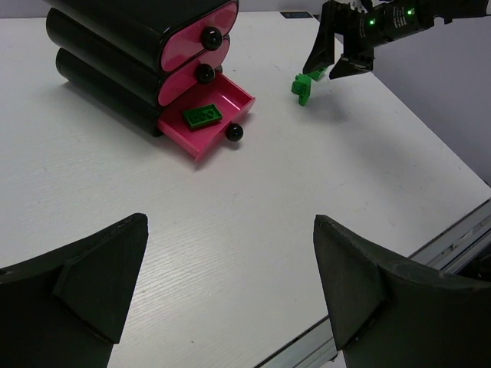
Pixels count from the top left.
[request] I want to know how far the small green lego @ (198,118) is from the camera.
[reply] roughly 499 mm
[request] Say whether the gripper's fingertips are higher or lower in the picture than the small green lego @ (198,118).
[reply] lower
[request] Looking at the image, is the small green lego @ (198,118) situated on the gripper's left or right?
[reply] left
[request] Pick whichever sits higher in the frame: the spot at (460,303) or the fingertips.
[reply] the fingertips
